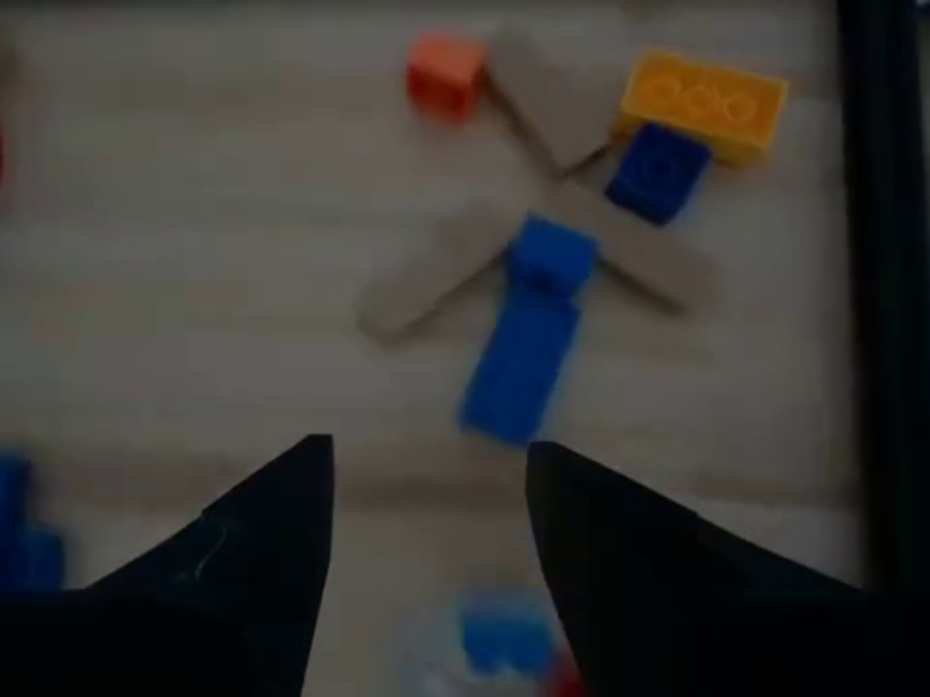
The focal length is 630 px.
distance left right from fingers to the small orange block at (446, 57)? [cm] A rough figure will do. Roughly 2 cm to the right for the small orange block at (446, 57).
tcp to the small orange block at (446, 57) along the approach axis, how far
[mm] Roughly 215 mm.
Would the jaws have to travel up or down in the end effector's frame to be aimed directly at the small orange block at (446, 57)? In the tool frame, pointing straight at the small orange block at (446, 57) requires the gripper to move up.
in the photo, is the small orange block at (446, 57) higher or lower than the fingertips The small orange block at (446, 57) is higher in the photo.
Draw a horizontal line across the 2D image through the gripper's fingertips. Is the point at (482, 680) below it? Yes.
